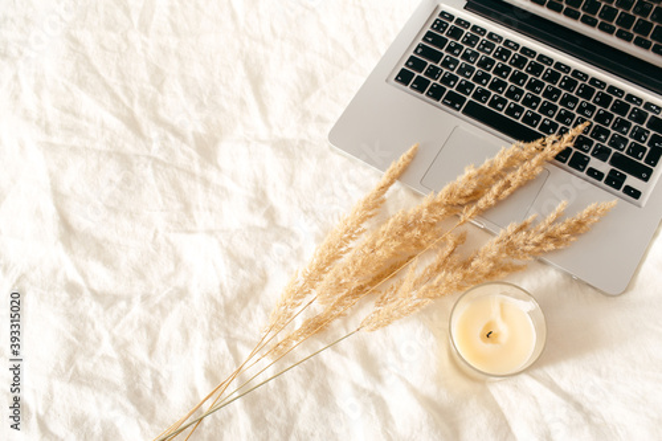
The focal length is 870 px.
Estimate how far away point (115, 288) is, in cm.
85.7
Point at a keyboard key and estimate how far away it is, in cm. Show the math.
Location: (499, 122)
Endpoints: (465, 106), (538, 138)
Span in the image = sqrt((538 - 465)**2 + (138 - 106)**2) = 80 px
Physical span ~ 8.1 cm
Depth = focal length * physical span / span in the image = 870 * 8.1 / 80 = 88.1 cm
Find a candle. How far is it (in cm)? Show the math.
Location: (497, 329)
Endpoints: (452, 313), (543, 346)
Span in the image = sqrt((543 - 452)**2 + (346 - 313)**2) = 97 px
Physical span ~ 9.0 cm
Depth = focal length * physical span / span in the image = 870 * 9.0 / 97 = 80.7 cm
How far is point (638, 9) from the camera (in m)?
0.868
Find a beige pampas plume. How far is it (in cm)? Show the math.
Location: (336, 245)
Endpoints: (268, 330), (417, 145)
Span in the image = sqrt((417 - 268)**2 + (330 - 145)**2) = 238 px
Physical span ~ 22.1 cm
Depth = focal length * physical span / span in the image = 870 * 22.1 / 238 = 80.8 cm
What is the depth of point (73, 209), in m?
0.883
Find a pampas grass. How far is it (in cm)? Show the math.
Location: (408, 258)
Endpoints: (158, 437), (583, 127)
Span in the image = sqrt((583 - 158)**2 + (437 - 127)**2) = 526 px
Physical span ~ 49.4 cm
Depth = focal length * physical span / span in the image = 870 * 49.4 / 526 = 81.7 cm
